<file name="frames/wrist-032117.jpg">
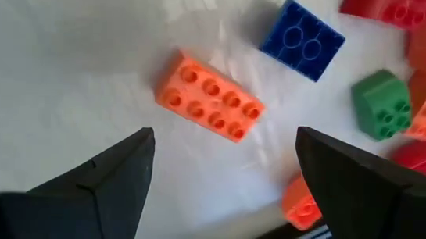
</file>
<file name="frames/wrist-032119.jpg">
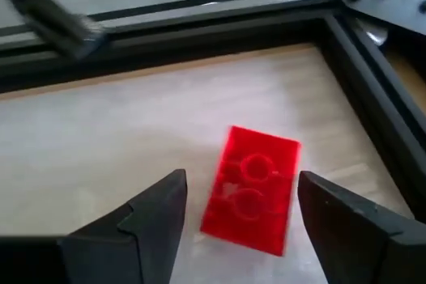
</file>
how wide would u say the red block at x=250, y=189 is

3.4 centimetres

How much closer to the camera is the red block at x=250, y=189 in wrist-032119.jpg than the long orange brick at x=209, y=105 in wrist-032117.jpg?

3.9 centimetres

